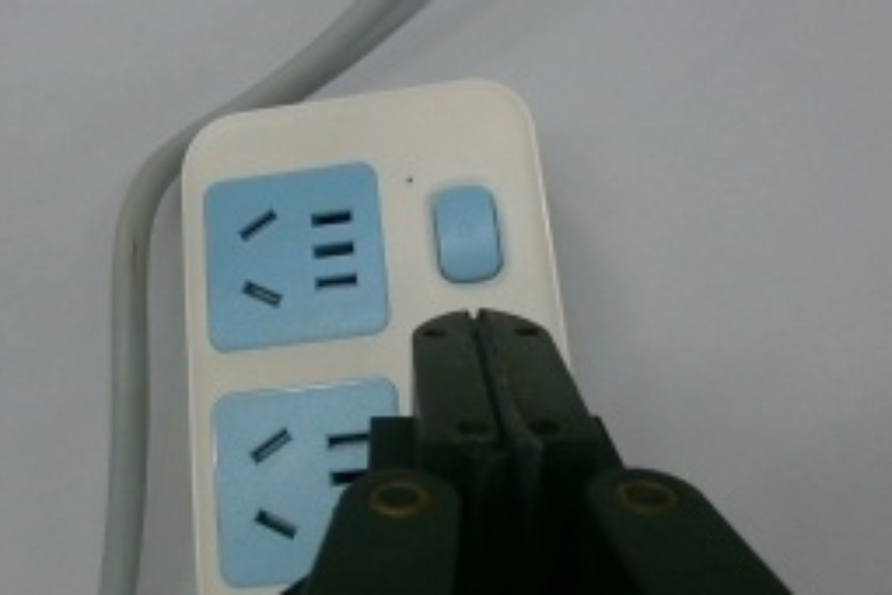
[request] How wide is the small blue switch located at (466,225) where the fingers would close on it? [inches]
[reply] Approximately 0.4 inches.
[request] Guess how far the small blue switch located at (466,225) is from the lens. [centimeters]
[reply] Approximately 14.3 centimeters.
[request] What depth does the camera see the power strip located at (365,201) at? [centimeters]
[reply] Approximately 14.6 centimeters.
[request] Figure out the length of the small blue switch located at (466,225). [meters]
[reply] Approximately 0.018 meters.
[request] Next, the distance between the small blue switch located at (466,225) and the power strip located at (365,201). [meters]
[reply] Approximately 0.020 meters.
